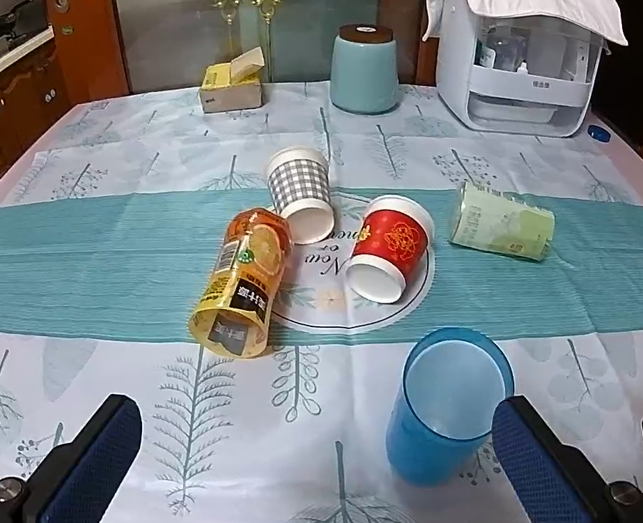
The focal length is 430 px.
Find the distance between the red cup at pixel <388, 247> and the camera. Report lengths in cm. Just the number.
35.6
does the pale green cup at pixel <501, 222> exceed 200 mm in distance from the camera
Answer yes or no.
yes
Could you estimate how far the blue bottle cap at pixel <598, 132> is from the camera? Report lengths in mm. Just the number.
676
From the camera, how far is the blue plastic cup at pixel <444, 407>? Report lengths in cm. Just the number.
20.7
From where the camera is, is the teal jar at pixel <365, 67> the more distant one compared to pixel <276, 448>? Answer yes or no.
yes
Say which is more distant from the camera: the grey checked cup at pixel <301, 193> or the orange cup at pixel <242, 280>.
grey checked cup
